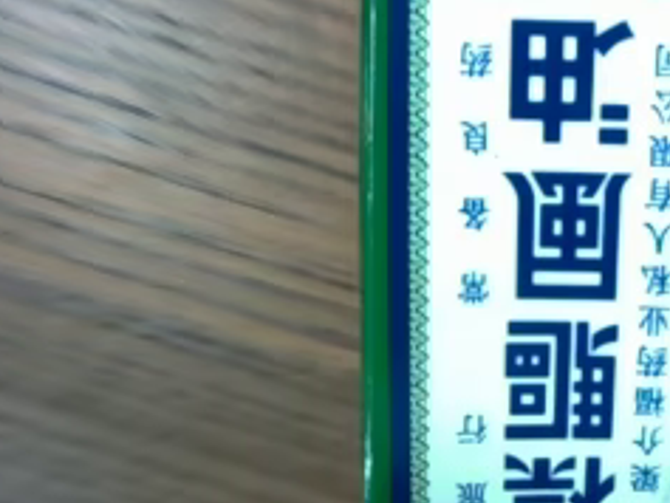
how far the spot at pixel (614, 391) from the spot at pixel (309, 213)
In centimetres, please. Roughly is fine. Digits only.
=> 5
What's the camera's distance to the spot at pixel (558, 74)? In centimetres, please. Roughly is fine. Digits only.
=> 6
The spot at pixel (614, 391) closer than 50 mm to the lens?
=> no
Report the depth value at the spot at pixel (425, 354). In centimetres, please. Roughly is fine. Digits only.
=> 7
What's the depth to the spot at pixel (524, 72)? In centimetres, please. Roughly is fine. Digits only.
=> 6
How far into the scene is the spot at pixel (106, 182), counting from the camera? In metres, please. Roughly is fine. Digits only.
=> 0.11
